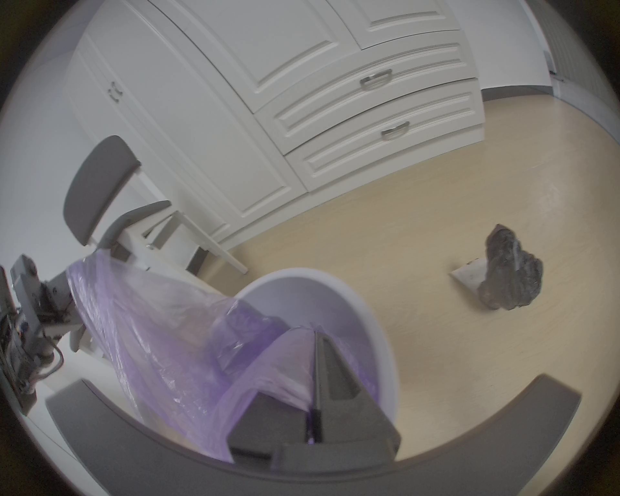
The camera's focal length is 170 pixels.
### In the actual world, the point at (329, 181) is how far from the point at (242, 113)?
~16.4 inches

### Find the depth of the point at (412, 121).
~16.9 inches

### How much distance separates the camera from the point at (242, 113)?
~17.7 inches

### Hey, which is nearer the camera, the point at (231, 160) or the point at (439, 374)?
the point at (439, 374)

